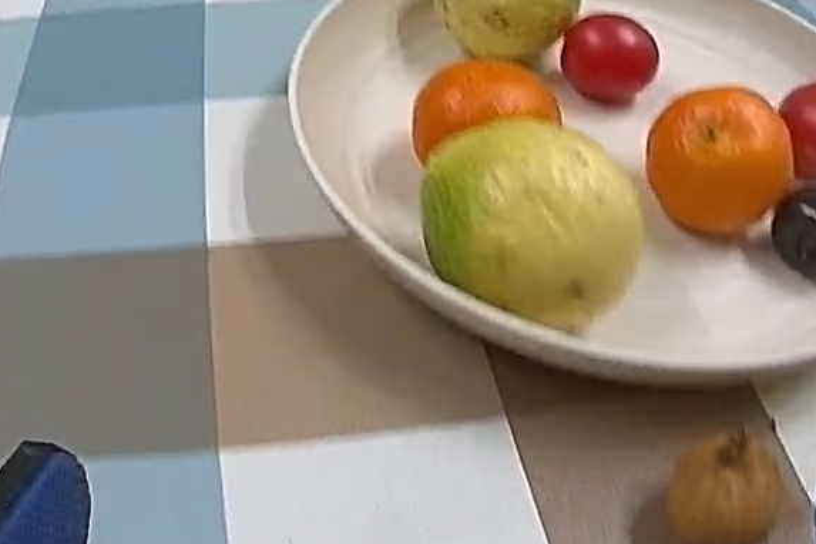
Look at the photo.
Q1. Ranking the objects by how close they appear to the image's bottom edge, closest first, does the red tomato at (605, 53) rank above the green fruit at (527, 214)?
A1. No.

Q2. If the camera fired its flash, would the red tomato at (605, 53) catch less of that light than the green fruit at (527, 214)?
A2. Yes.

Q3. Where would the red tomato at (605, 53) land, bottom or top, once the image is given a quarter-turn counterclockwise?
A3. Top.

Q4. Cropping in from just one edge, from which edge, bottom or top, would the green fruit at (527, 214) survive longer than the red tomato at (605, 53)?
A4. Top.

